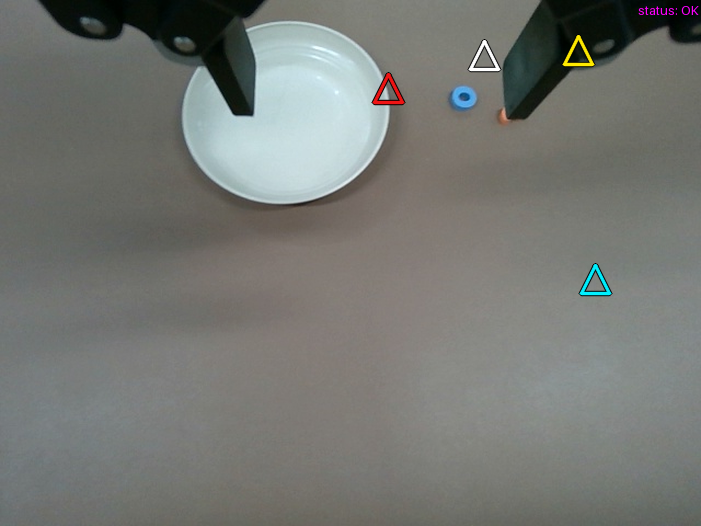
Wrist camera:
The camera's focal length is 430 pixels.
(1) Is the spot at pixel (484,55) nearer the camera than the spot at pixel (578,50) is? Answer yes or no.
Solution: no
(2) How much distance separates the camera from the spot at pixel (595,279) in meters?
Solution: 0.394
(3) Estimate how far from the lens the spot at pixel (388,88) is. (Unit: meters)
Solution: 0.438
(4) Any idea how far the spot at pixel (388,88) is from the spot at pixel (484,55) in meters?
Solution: 0.112
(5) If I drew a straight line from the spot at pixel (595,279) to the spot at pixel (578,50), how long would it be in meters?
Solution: 0.340
